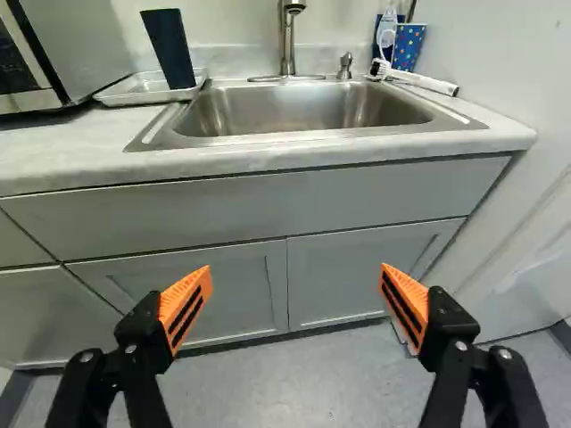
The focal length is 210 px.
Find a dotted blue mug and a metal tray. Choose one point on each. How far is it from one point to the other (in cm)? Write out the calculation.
Dotted blue mug: at (409, 39), depth ≈ 58.8 cm
Metal tray: at (149, 82), depth ≈ 64.4 cm
Difference across the image ≈ 77.6 cm
Depth difference = 64.4 - 58.8 = 5.6 cm
Total distance = sqrt(difference across the image^2 + depth difference^2) = sqrt(77.6^2 + 5.6^2) = 77.8 cm
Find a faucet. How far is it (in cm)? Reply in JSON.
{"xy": [286, 64], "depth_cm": 61.8}
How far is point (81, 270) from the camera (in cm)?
39.3
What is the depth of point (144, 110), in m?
0.466
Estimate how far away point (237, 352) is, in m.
0.743
